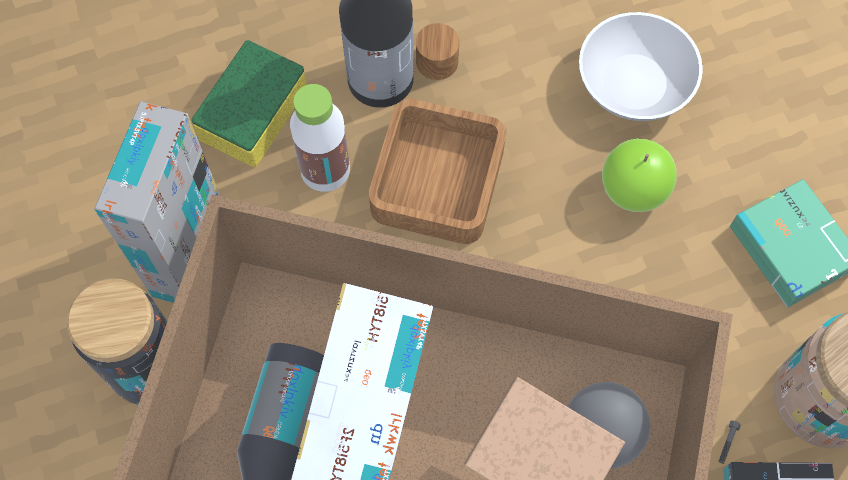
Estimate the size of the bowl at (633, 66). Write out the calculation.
Actual span ≈ 10.8 cm
Endpoints: (579, 66), (701, 66)
Span in the image = 701 - 579 = 122 px
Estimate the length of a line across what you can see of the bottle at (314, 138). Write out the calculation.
Actual span ≈ 4.1 cm
Endpoints: (294, 143), (344, 132)
Span in the image = √((344 - 294)² + (143 - 132)²) = 51 px
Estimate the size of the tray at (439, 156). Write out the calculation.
Actual span ≈ 11.4 cm
Endpoints: (420, 233), (452, 108)
Span in the image = √((452 - 420)² + (233 - 108)²) = 129 px
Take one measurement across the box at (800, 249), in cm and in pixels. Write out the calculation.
Actual span ≈ 8.7 cm
Endpoints: (765, 199), (826, 285)
Span in the image = √((826 - 765)² + (285 - 199)²) = 105 px
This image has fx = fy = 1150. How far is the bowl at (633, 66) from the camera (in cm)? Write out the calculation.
Distance = focal length · actual span / span in the image = 1150 · 10.8 / 122 = 101.8 cm
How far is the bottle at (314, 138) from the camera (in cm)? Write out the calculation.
Distance = focal length · actual span / span in the image = 1150 · 4.1 / 51 = 92.5 cm
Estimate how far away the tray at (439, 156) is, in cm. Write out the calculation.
Distance = focal length · actual span / span in the image = 1150 · 11.4 / 129 = 101.6 cm
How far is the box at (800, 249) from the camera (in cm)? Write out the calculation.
Distance = focal length · actual span / span in the image = 1150 · 8.7 / 105 = 95.3 cm
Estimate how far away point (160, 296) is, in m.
0.964
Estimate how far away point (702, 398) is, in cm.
83.7
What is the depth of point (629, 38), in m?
1.054
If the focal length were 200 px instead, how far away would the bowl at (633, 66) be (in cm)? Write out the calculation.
Distance = focal length · actual span / span in the image = 200 · 10.8 / 122 = 17.7 cm
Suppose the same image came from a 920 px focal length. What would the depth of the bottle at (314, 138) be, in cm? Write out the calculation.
Distance = focal length · actual span / span in the image = 920 · 4.1 / 51 = 74.0 cm
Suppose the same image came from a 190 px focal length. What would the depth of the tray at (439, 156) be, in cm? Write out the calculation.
Distance = focal length · actual span / span in the image = 190 · 11.4 / 129 = 16.8 cm
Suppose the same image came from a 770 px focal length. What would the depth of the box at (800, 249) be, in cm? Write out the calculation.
Distance = focal length · actual span / span in the image = 770 · 8.7 / 105 = 63.8 cm
